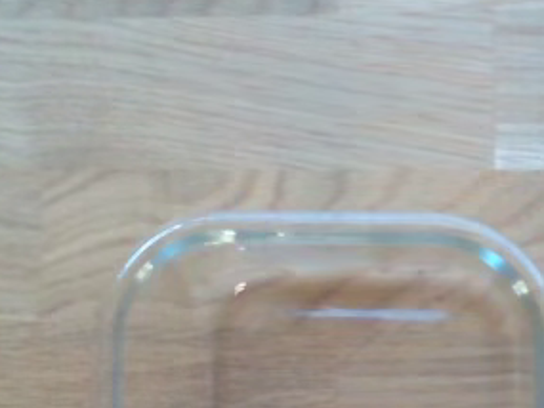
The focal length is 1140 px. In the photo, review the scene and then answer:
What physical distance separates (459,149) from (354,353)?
0.238 ft

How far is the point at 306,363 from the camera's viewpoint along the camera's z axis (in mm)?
364

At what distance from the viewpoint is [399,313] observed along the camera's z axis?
0.358m

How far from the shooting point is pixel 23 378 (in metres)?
0.388

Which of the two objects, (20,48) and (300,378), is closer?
(300,378)

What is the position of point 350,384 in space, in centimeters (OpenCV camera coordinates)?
(2.5, 5.7, 36.0)

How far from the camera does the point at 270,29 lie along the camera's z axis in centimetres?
37.5

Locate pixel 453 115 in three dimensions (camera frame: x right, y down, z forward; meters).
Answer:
(0.057, -0.028, 0.358)

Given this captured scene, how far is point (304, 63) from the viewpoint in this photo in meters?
0.372

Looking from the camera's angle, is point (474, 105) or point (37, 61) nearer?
point (474, 105)

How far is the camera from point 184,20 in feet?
1.256

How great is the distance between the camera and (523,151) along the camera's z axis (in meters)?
0.352

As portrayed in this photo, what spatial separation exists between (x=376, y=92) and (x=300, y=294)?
0.069m

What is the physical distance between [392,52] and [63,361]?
147mm

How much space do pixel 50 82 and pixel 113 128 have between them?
0.028 metres

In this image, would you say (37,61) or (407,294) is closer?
(407,294)

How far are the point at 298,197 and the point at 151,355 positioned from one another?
2.76 inches

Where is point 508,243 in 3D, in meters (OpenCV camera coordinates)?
(0.073, 0.012, 0.351)

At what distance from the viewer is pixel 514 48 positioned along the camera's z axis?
1.164ft

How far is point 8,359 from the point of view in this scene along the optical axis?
390 millimetres

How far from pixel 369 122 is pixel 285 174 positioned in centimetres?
3.2
